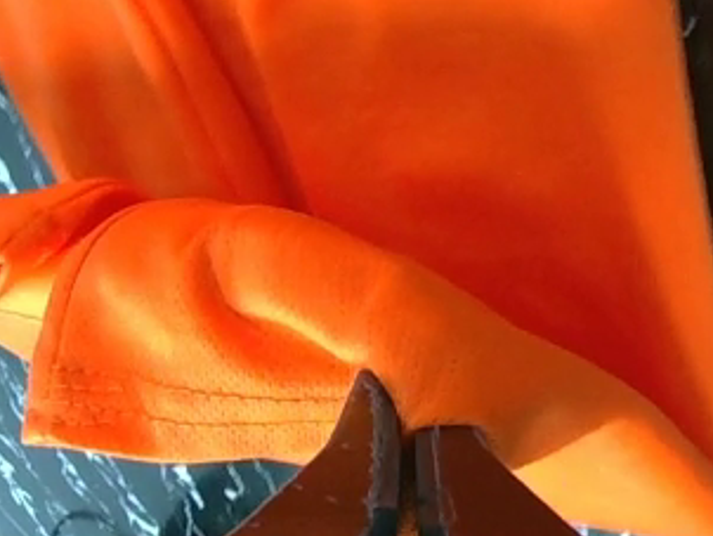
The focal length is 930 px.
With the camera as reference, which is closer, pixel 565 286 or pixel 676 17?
pixel 676 17

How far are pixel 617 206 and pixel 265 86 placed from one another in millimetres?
92

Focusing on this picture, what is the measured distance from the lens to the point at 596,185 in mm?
191

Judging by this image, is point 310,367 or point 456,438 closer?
point 456,438

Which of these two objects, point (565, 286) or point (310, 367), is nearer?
point (310, 367)

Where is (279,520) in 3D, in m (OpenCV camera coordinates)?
(-0.007, 0.023, 0.086)

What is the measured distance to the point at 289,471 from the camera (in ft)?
1.194

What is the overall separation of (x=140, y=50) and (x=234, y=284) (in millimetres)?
96

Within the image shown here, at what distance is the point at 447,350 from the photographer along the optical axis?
5.56 inches

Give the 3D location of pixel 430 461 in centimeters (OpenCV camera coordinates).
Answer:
(0.8, 2.1, 10.2)

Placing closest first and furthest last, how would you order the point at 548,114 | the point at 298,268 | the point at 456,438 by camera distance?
1. the point at 456,438
2. the point at 298,268
3. the point at 548,114

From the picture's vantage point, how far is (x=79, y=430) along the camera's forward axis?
20.6 centimetres

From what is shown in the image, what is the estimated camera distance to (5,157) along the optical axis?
1.165 ft

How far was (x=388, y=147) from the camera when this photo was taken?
21.5cm

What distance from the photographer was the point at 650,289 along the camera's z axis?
0.642 ft

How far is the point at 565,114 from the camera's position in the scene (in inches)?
7.34

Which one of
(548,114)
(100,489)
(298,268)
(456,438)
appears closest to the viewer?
(456,438)

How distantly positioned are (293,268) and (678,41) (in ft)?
0.269

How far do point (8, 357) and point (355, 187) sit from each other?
0.310 metres

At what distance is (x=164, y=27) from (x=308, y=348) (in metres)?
0.107

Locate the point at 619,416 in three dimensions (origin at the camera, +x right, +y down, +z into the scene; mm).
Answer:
(49, 27, 167)

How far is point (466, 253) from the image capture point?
0.216m

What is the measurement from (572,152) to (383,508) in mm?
119
